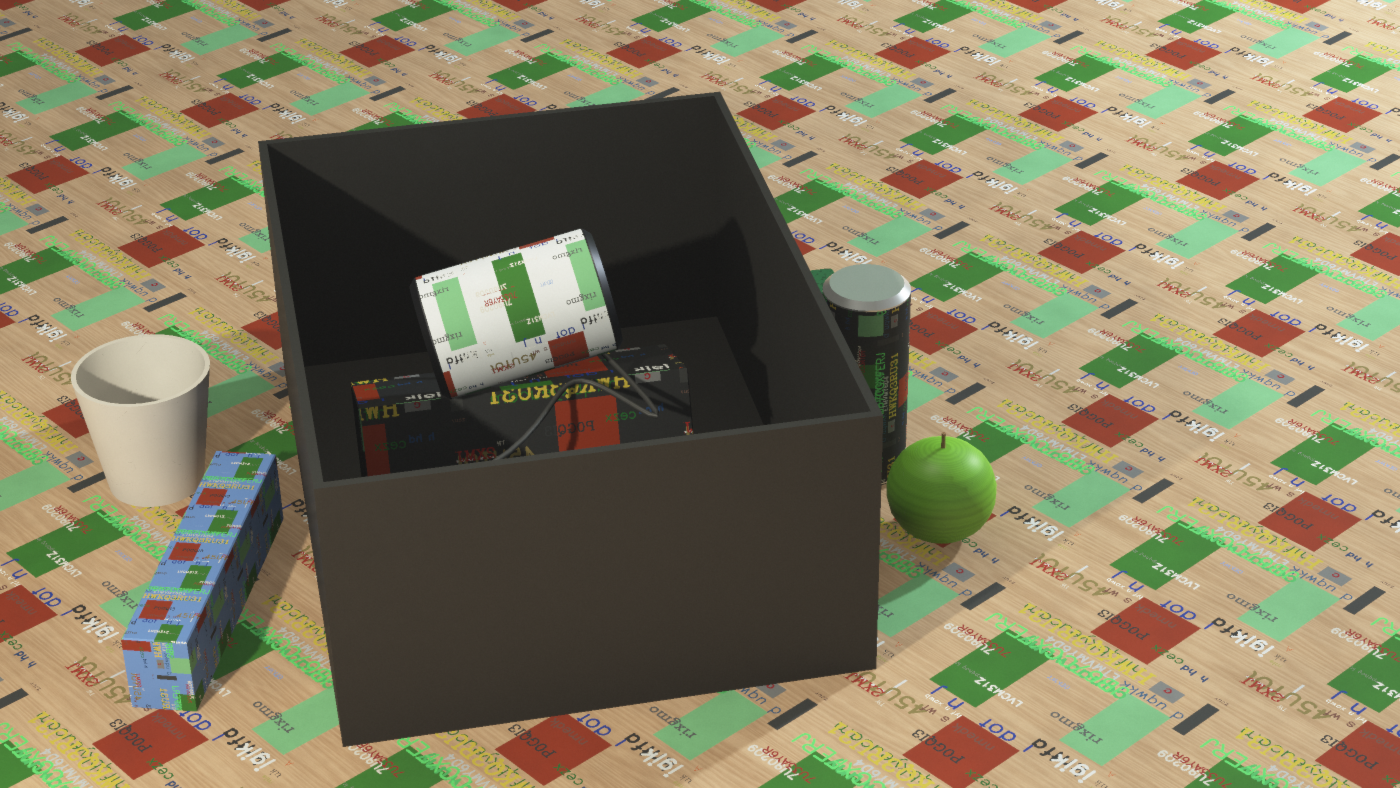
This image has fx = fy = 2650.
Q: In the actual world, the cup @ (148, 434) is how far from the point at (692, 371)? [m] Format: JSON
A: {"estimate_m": 0.37}
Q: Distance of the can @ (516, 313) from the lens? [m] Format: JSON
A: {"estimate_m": 1.52}
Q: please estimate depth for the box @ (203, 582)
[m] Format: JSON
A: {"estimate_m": 1.49}
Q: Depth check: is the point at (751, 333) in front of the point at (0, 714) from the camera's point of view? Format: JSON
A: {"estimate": false}
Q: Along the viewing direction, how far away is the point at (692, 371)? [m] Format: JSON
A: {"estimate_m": 1.76}
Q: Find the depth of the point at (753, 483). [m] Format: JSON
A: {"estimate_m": 1.41}
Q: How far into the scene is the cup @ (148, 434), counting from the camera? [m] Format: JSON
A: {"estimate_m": 1.60}
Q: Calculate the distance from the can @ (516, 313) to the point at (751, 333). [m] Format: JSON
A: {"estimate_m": 0.23}
